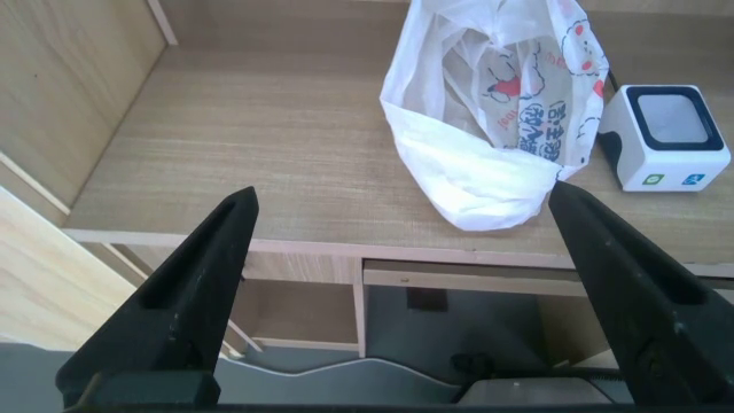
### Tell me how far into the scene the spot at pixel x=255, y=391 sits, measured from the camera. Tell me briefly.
The range from the camera to the spot at pixel x=255, y=391 is 93 cm.

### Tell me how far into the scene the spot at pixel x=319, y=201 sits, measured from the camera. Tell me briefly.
The range from the camera to the spot at pixel x=319, y=201 is 41 cm.

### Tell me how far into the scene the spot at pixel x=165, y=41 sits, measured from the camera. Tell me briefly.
The range from the camera to the spot at pixel x=165, y=41 is 55 cm.

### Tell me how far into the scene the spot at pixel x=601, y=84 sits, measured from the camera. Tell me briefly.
The range from the camera to the spot at pixel x=601, y=84 is 40 cm.

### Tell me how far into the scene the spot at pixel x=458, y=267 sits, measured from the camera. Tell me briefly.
The range from the camera to the spot at pixel x=458, y=267 is 45 cm.

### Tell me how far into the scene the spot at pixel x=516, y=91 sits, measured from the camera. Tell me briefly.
The range from the camera to the spot at pixel x=516, y=91 is 50 cm.

